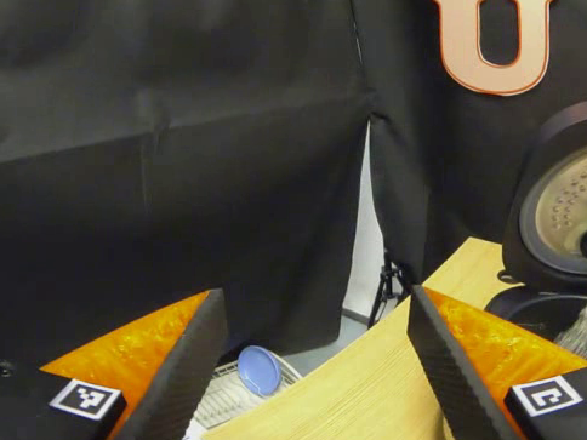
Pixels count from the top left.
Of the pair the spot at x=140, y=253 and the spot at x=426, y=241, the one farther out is the spot at x=426, y=241.
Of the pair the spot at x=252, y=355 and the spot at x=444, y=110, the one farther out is the spot at x=252, y=355.
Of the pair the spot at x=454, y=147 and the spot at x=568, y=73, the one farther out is the spot at x=454, y=147.
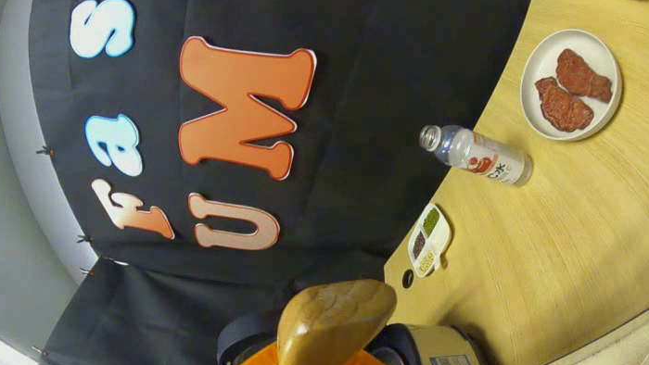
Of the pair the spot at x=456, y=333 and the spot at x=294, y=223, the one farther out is the spot at x=294, y=223.
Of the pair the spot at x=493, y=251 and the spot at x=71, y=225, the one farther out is the spot at x=71, y=225.
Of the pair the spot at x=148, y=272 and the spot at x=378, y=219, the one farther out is the spot at x=148, y=272.
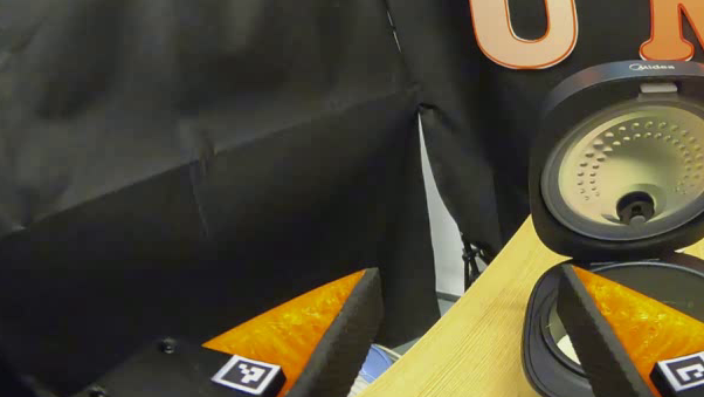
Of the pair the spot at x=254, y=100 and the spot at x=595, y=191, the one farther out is the spot at x=254, y=100.
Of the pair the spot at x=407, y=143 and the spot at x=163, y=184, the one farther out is the spot at x=407, y=143.
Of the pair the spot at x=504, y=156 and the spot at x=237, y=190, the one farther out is the spot at x=504, y=156.
